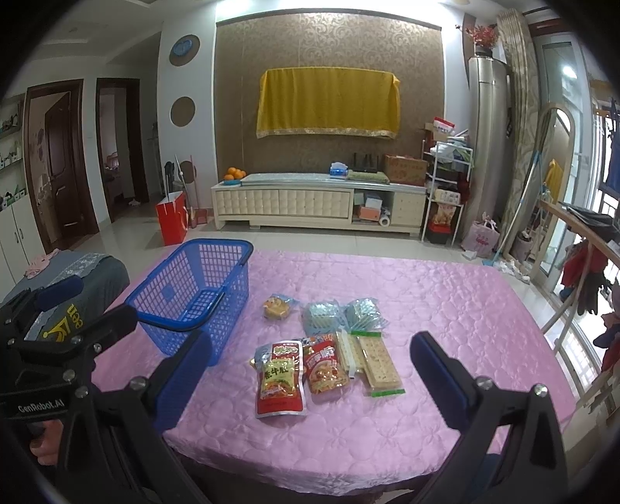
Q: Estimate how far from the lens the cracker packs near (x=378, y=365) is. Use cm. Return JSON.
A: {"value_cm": 35.6}
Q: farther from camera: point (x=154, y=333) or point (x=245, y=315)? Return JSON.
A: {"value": "point (x=245, y=315)"}
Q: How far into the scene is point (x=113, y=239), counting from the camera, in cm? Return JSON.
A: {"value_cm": 183.5}
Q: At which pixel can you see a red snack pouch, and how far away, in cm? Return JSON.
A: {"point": [280, 378], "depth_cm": 32.6}
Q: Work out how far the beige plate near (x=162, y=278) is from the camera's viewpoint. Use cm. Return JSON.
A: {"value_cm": null}
